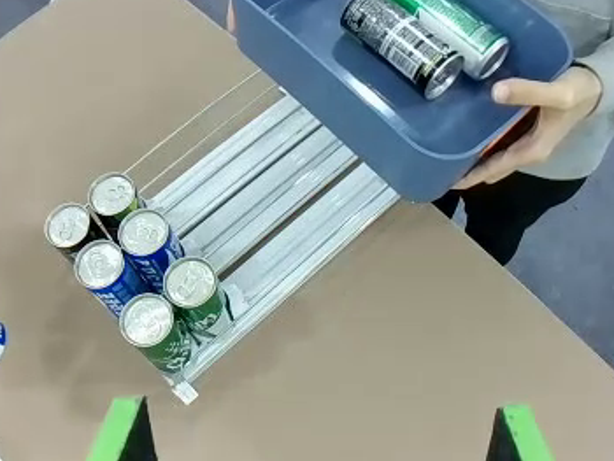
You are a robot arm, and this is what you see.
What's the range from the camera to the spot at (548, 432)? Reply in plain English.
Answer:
The spot at (548, 432) is at a depth of 64.6 cm.
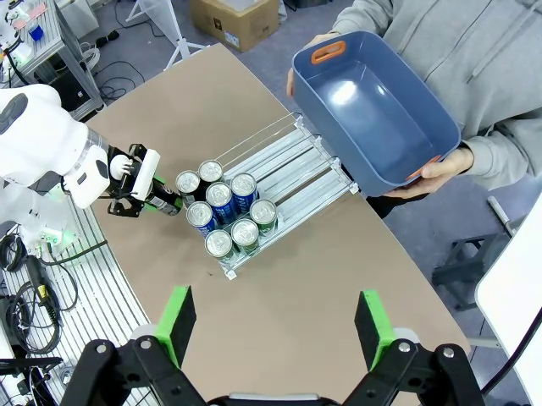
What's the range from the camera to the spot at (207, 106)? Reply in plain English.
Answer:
The spot at (207, 106) is at a depth of 82.0 cm.
